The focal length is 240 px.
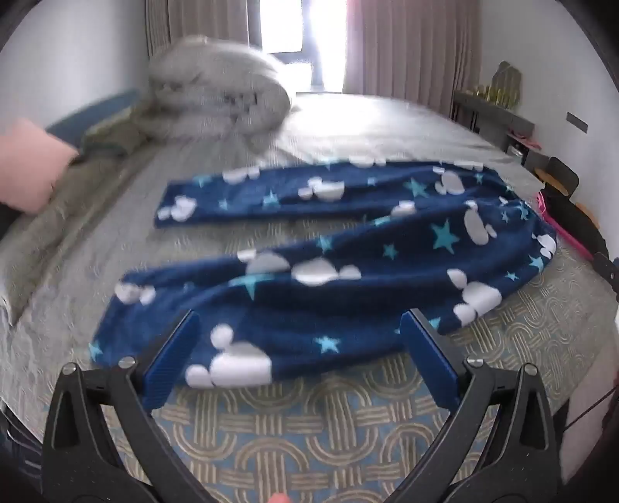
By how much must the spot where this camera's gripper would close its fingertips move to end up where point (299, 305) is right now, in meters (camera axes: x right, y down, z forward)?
(-0.002, 0.027, 0.130)

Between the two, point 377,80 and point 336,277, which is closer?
point 336,277

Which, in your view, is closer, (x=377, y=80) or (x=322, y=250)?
(x=322, y=250)

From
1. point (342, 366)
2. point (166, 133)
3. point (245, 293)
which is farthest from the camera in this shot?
point (166, 133)

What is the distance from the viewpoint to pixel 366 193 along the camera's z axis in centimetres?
42.9

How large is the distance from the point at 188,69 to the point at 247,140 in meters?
0.377

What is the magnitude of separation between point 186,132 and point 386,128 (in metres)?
0.824

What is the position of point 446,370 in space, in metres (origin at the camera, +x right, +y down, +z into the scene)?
(0.050, 0.042, 0.063)

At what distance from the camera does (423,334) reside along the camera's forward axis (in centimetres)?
8.4

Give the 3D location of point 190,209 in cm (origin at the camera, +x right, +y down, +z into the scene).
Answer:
(-21.6, -7.9, 42.3)

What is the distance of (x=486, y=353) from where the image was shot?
191 mm

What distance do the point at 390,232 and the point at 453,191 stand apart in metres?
0.262

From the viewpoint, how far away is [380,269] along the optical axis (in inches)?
11.83

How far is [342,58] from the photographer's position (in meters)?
1.732

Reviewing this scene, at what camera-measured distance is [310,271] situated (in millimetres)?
301

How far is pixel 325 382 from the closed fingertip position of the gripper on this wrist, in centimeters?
11.6

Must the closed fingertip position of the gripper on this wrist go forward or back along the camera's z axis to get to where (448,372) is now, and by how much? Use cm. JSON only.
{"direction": "back", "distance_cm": 6.8}

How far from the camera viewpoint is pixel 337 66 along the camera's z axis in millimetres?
1799

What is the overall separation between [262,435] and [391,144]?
0.845 m

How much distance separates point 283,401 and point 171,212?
1.326 feet

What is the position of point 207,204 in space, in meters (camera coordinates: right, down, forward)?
(-0.187, -0.091, 0.441)

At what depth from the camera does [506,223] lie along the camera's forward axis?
0.343 m

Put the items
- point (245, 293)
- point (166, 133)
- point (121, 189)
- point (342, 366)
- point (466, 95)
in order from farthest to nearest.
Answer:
1. point (466, 95)
2. point (166, 133)
3. point (121, 189)
4. point (245, 293)
5. point (342, 366)

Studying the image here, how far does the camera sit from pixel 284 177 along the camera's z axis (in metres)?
0.505

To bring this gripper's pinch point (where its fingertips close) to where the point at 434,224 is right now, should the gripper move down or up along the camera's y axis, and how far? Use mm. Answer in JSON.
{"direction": "up", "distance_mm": 75}

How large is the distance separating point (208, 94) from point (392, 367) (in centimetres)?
91.4
